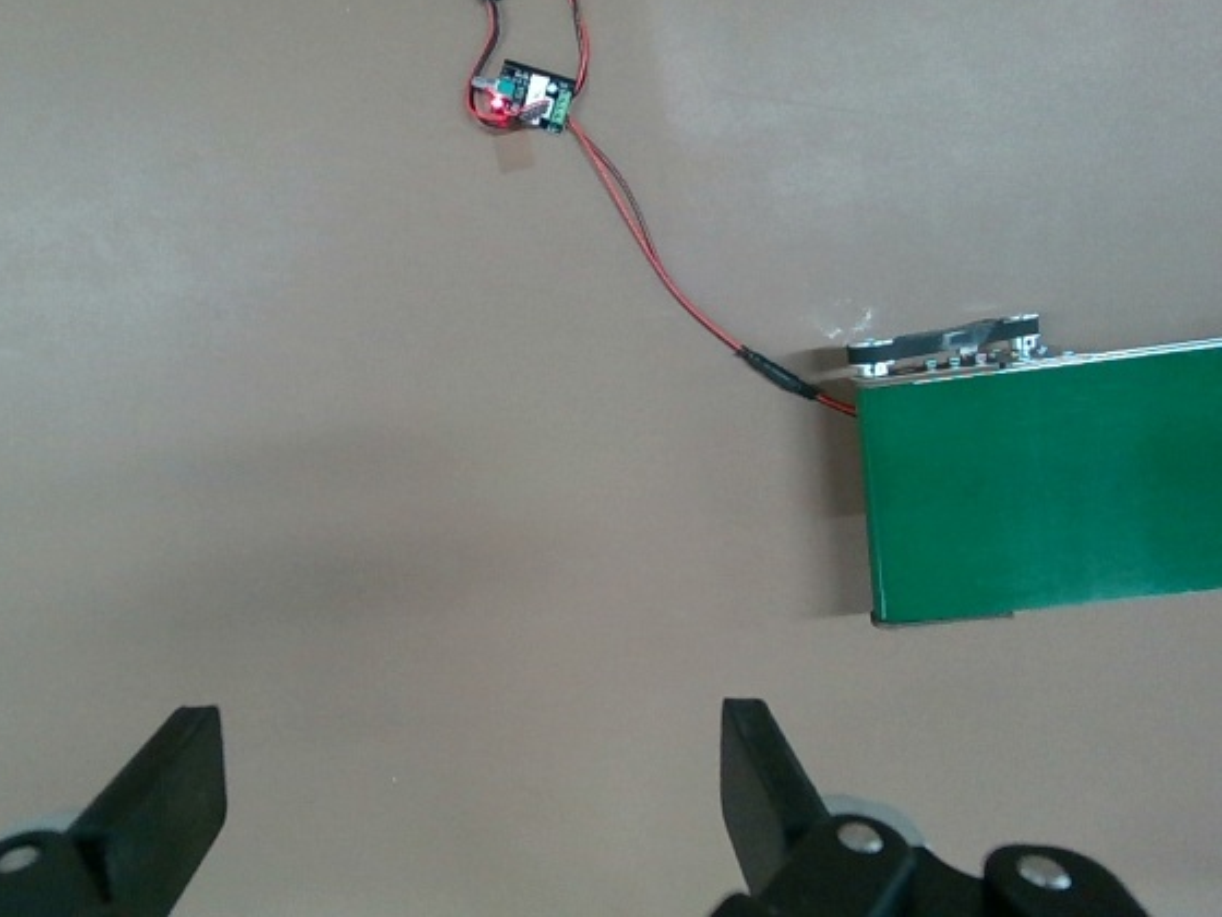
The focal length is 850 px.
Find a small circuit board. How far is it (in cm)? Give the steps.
Position in the image: (535, 97)
Edges: (483, 82), (567, 107)
Apparent size = √((567 - 483)² + (107 - 82)²) = 88 px
Physical size ≈ 5.6 cm
Distance from the camera = focal length × physical size / apparent size = 850 × 5.6 / 88 = 54.1 cm
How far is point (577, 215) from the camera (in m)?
0.56
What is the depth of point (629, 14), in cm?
54.1
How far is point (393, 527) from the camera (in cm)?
60.6
